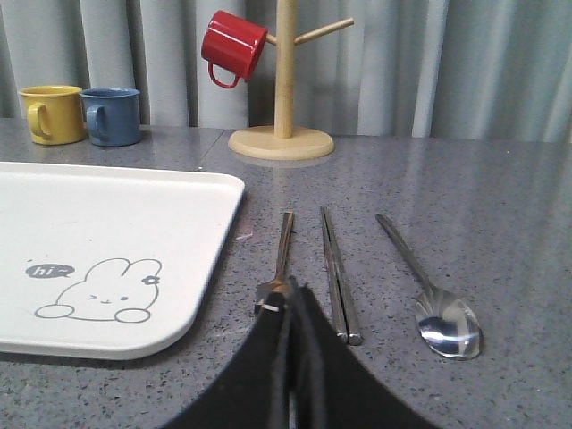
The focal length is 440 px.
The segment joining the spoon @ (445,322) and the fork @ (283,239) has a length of 13.8cm.
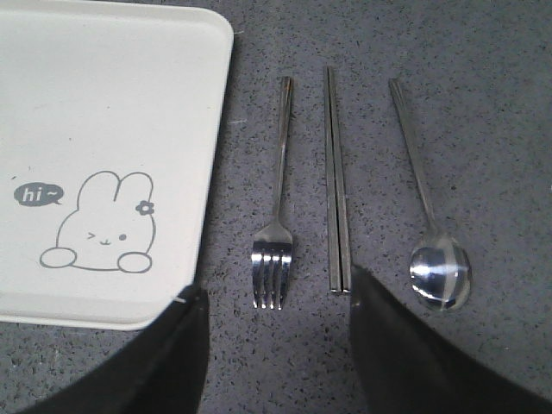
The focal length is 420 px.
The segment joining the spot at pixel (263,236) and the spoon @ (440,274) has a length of 10.9cm.
